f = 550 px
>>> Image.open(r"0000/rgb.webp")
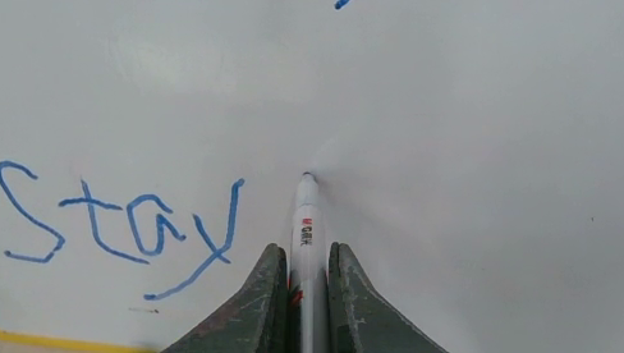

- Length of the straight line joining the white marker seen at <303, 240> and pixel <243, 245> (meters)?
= 0.083
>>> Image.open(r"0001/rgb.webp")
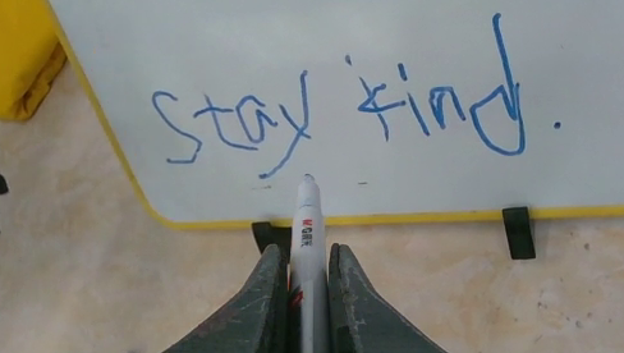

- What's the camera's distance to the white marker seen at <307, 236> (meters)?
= 0.148
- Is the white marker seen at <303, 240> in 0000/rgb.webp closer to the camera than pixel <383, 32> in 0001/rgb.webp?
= yes
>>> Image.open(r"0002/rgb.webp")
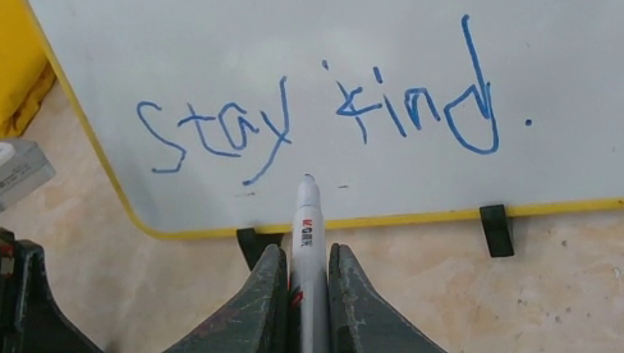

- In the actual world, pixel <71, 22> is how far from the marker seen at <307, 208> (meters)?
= 0.244
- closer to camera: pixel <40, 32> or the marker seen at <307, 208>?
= marker seen at <307, 208>
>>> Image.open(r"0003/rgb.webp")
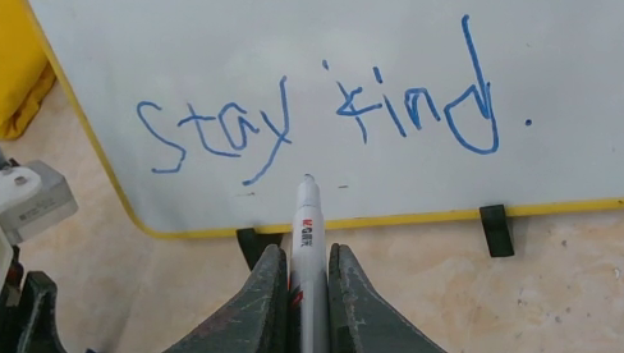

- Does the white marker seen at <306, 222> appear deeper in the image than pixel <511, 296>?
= no
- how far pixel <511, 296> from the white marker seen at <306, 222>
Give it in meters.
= 0.191
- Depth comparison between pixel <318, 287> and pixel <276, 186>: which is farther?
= pixel <276, 186>
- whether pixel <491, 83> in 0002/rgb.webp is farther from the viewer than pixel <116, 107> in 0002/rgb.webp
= no
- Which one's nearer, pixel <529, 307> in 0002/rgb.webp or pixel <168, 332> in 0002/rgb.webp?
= pixel <529, 307> in 0002/rgb.webp
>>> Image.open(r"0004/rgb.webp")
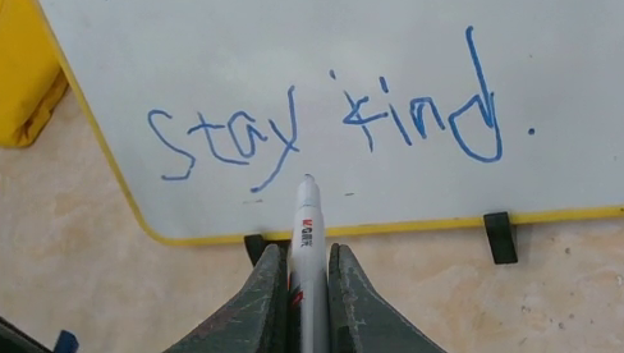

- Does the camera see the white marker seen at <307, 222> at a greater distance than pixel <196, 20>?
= no
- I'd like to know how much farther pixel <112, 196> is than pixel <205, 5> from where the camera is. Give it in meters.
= 0.188
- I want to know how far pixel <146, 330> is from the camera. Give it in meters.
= 0.413
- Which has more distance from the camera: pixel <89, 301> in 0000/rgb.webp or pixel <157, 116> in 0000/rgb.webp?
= pixel <89, 301> in 0000/rgb.webp
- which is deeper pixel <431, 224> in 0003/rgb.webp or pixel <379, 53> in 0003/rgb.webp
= pixel <431, 224> in 0003/rgb.webp
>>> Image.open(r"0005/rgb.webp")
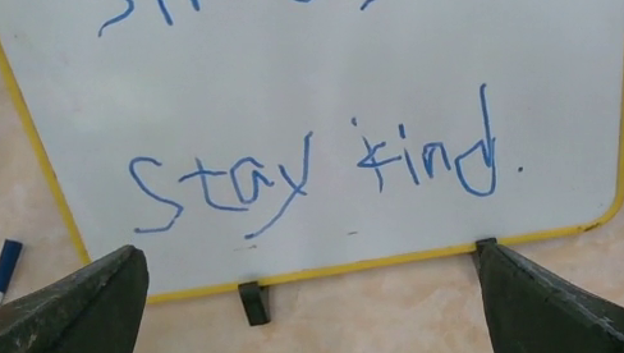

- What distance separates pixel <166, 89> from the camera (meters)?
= 0.312
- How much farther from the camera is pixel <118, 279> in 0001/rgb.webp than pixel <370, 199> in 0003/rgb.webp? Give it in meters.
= 0.111
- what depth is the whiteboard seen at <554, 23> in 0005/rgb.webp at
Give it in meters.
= 0.297
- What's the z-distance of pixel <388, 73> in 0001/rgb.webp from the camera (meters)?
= 0.281
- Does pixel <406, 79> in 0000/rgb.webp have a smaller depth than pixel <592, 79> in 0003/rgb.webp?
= yes
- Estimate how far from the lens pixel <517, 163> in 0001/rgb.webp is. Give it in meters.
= 0.279
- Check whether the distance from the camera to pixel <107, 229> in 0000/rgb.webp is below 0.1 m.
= no
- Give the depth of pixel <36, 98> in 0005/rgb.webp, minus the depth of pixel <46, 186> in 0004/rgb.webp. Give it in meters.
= -0.238
